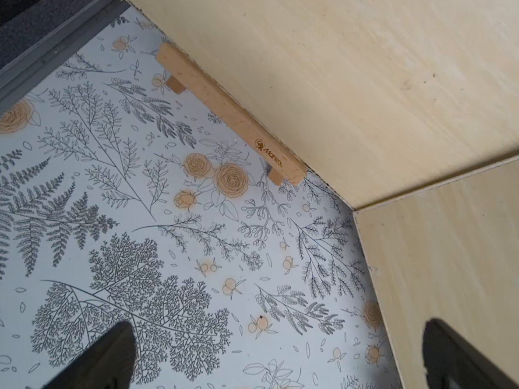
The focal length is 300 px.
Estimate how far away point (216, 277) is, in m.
0.29
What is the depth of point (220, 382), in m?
0.26
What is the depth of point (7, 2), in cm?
28.7
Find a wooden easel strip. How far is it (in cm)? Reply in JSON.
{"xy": [284, 162], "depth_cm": 30.8}
